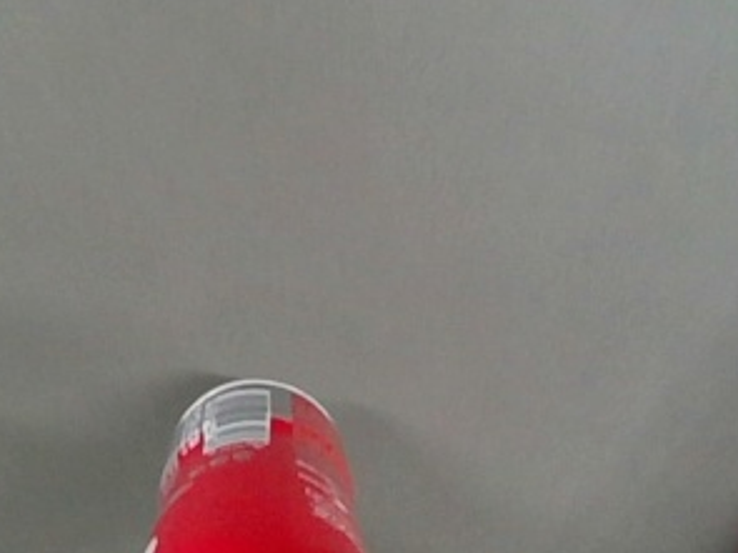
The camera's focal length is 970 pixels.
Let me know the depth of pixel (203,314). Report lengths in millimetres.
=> 323 mm
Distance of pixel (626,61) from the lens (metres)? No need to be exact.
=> 0.32 m
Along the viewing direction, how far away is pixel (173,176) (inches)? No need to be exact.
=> 12 in
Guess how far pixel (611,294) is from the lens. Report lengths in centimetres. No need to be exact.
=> 33 cm
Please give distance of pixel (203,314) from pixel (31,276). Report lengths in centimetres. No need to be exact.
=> 6 cm
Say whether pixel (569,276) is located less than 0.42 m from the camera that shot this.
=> yes
